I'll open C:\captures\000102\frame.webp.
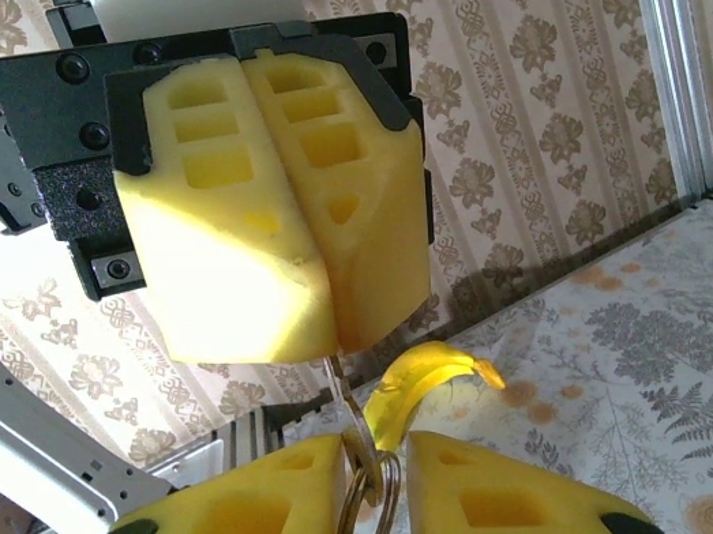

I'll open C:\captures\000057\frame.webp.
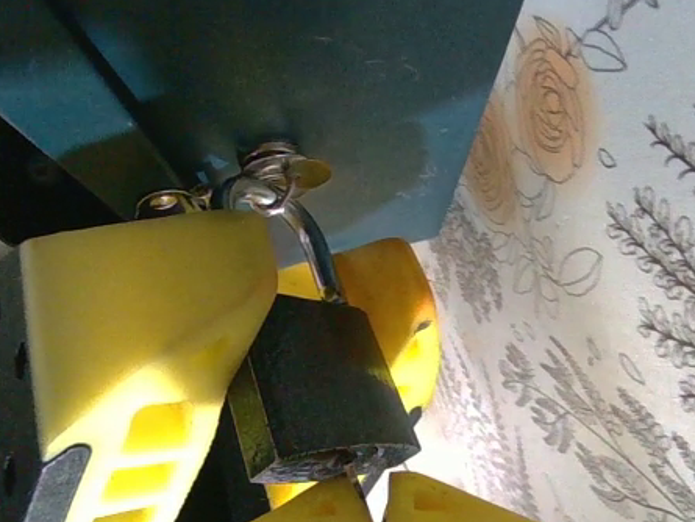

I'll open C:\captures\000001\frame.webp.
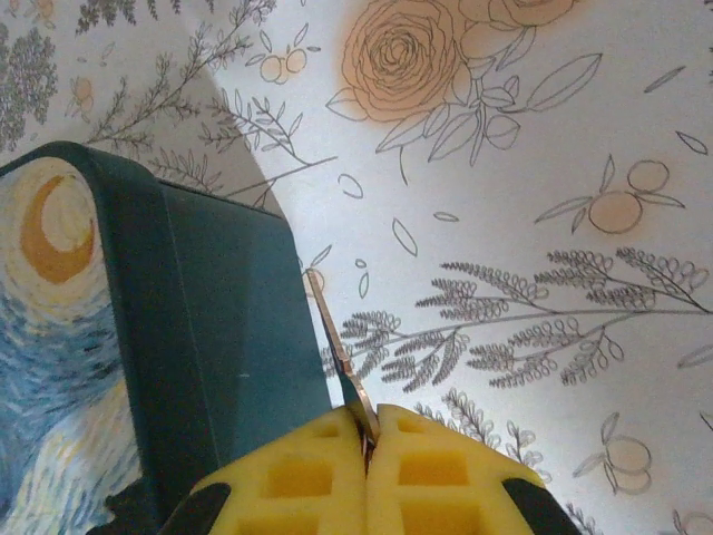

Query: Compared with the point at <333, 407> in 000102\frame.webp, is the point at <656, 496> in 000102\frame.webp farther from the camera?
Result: no
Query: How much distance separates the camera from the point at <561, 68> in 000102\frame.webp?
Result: 69.9 centimeters
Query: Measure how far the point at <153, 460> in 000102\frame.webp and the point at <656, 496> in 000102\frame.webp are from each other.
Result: 63.4 centimeters
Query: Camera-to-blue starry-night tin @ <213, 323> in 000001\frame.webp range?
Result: 9.3 centimeters
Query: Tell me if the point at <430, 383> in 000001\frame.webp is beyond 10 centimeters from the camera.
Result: yes
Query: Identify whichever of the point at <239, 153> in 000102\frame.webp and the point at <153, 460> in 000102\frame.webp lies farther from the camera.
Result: the point at <153, 460> in 000102\frame.webp
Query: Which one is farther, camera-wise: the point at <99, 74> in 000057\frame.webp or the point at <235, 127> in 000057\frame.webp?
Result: the point at <235, 127> in 000057\frame.webp
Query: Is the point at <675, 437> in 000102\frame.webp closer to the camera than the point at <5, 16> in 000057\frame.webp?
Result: no
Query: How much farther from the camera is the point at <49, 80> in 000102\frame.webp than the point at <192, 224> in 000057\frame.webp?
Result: 2.4 centimeters
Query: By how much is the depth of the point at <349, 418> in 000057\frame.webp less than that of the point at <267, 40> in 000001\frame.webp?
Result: 6.4 centimeters
